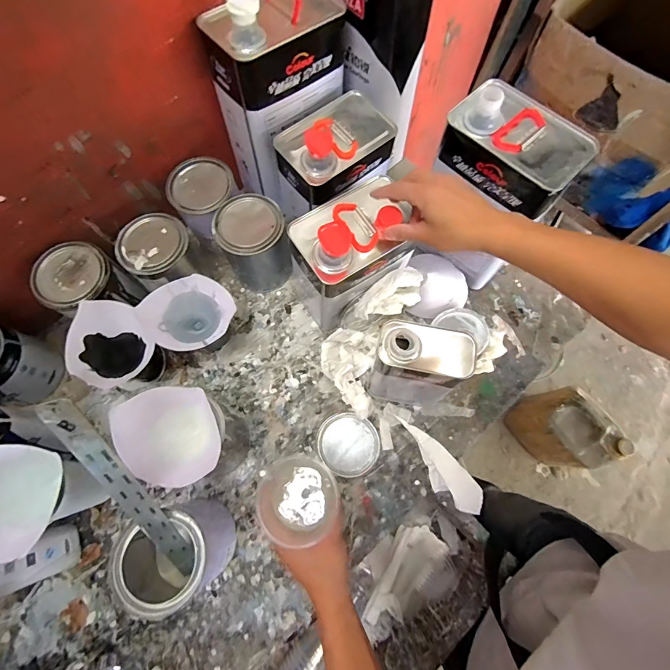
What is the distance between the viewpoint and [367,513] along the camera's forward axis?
21.31 inches

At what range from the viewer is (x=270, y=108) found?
515mm

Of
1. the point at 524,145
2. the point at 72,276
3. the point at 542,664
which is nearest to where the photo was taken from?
the point at 542,664

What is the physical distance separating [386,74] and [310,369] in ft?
1.512

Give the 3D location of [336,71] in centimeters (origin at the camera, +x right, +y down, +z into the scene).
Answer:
(0.2, -39.4, 55.0)

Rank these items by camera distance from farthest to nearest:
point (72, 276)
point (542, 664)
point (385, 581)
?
point (385, 581) > point (72, 276) > point (542, 664)

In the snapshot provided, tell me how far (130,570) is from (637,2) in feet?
4.979

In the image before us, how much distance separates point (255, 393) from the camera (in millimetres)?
598

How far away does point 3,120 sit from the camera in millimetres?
403

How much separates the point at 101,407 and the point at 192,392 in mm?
258

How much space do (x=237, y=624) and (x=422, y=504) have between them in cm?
39.1

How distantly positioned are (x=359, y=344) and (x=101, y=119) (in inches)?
18.49

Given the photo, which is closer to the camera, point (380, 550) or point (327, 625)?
point (327, 625)

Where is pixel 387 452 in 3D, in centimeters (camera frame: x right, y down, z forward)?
(8.0, 18.2, 56.7)

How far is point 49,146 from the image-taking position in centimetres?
45.4

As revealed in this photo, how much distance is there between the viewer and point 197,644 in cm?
48.6

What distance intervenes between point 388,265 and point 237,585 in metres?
0.486

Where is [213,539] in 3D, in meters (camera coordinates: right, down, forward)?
(-0.171, 0.289, 0.520)

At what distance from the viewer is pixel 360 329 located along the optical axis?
24.37 inches

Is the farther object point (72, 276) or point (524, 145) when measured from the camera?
point (72, 276)

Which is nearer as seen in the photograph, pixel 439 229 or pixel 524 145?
pixel 439 229

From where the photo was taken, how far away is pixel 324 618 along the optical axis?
0.368 metres

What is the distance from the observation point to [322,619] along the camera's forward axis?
369mm
